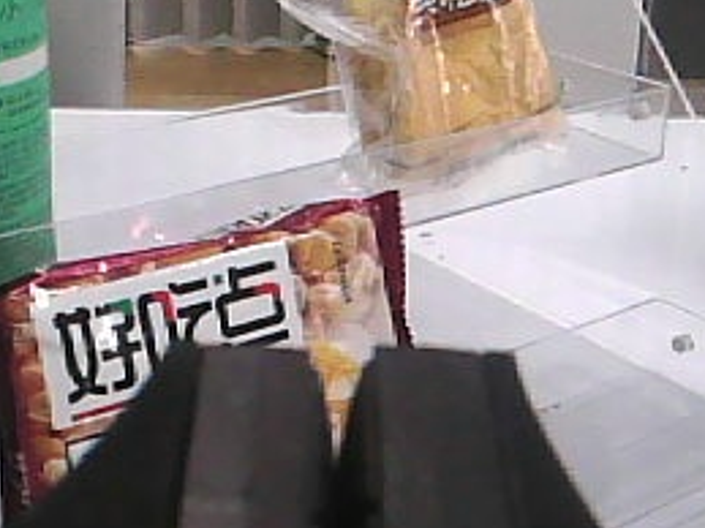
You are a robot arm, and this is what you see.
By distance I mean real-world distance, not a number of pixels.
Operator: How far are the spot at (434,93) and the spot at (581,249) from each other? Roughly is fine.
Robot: 25 cm.
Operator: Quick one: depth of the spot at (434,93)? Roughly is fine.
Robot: 49 cm.
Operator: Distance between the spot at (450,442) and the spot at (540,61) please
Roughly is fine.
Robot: 43 cm.
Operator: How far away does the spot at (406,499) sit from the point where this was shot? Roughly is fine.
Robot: 9 cm.
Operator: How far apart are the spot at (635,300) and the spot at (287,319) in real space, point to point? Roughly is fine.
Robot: 30 cm.
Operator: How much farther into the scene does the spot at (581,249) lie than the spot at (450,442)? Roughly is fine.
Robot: 61 cm.
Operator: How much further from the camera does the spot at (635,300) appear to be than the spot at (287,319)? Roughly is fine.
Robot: 26 cm.
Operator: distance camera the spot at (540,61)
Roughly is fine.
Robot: 51 cm.
